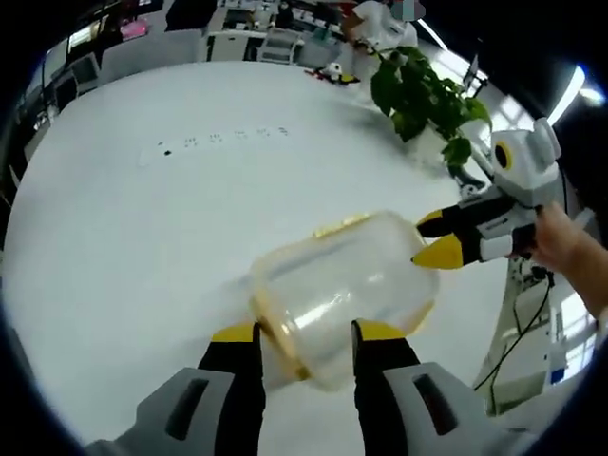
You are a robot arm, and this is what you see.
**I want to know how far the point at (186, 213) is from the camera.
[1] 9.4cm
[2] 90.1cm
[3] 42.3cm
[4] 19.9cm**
[4] 19.9cm

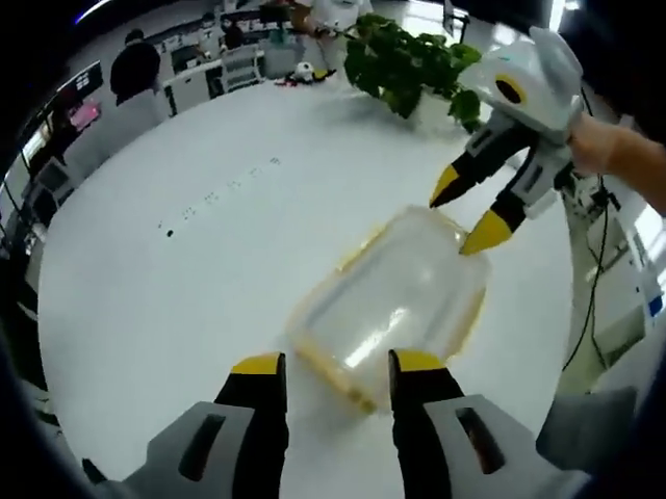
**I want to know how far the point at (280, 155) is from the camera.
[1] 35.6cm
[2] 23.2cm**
[1] 35.6cm

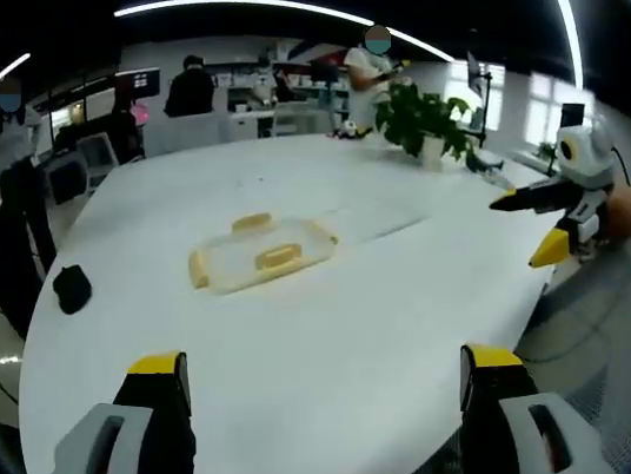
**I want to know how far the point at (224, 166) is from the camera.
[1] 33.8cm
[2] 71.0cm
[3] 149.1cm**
[2] 71.0cm

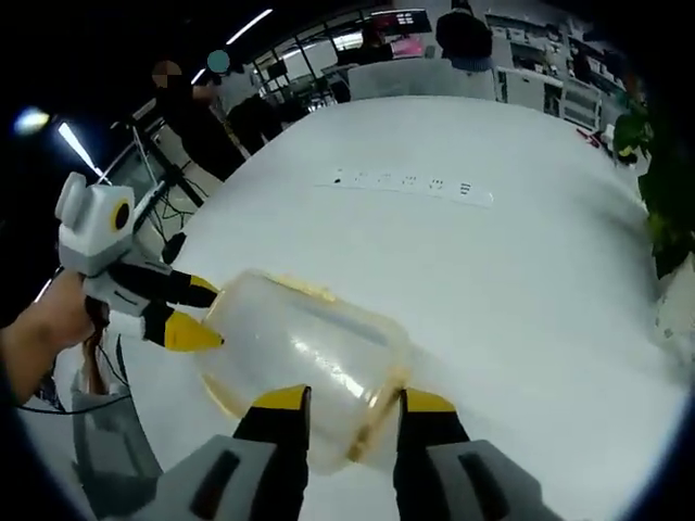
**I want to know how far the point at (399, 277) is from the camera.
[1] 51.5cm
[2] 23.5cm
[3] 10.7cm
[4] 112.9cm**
[2] 23.5cm

